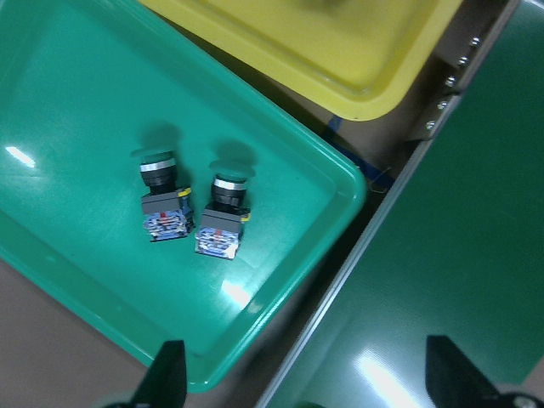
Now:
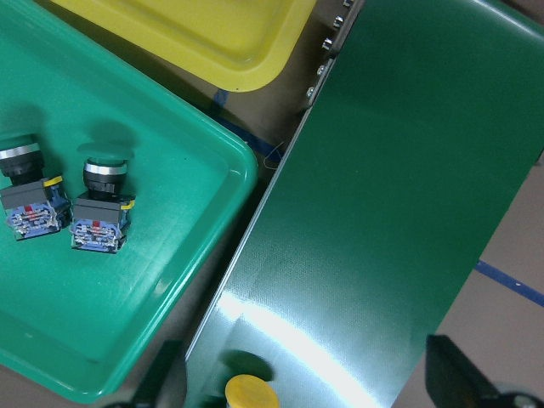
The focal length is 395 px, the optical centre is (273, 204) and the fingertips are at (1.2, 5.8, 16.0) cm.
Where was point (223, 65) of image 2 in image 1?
[342, 96]
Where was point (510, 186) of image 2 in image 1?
out of view
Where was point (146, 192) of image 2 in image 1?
[260, 206]
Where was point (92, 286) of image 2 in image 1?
[203, 287]
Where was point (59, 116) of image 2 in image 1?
[192, 135]
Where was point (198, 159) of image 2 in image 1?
[309, 179]
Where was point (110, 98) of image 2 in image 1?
[237, 120]
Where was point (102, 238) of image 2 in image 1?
[222, 245]
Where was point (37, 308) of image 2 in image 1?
[156, 303]
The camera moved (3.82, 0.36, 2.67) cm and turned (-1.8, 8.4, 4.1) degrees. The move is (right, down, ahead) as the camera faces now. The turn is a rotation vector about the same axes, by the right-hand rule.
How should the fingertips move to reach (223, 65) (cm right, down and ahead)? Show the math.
Same point in image 1: (342, 96)
Lens distortion: small
Without the rotation = (342, 96) rotated by (1.8, -8.4, -4.1) degrees = (276, 81)
Disparity in x = 276 - 223 = 53 px
Pixels from centre = 276 - 273 = 3 px
Depth = (focal length * move right - pixels from centre * move ahead) / disparity = (395 * 3.82 - 3 * 2.67) / 53 = (1508.9 - 8.01) / 53 = 1500.89 / 53 = 28.3 cm
Right of the camera = (x - centre x) * depth / focal length = (223 - 273) * 28.3 / 395 = -3.6 cm
Down from the camera = (y - centre y) * depth / focal length = (65 - 204) * 28.3 / 395 = -10.0 cm
From the fingertips = (right, down, depth) - fingertips = (-3.6, -10.0, 28.3) - (1.2, 5.8, 16.0) = (-4.8, -15.8, 12.3) cm
Between the fingers? no
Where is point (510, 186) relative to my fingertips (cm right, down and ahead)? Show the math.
Same point in image 1: out of view, so can't triangulate
Estimated depth ≈ 26.0 cm
Right of the camera = (x - centre x) * depth / focal length = (510 - 273) * 26.0 / 395 = 15.6 cm
Down from the camera = (y - centre y) * depth / focal length = (186 - 204) * 26.0 / 395 = -1.2 cm
From the fingertips = (right, down, depth) - fingertips = (15.6, -1.2, 26.0) - (1.2, 5.8, 16.0) = (14.4, -7.0, 10.0) cm
Between the fingers? no
